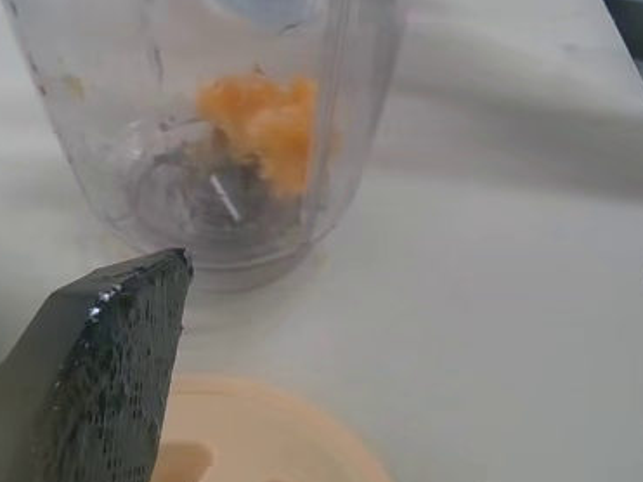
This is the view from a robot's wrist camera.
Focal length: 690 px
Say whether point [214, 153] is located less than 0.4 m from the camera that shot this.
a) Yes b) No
a
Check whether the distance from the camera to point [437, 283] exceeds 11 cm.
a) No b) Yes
b
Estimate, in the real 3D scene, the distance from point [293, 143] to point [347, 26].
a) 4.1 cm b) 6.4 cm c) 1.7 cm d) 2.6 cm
a
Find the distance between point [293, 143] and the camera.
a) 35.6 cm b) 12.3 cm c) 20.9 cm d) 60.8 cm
c
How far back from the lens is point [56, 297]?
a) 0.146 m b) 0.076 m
b
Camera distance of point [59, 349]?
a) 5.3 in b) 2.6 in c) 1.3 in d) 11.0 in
b
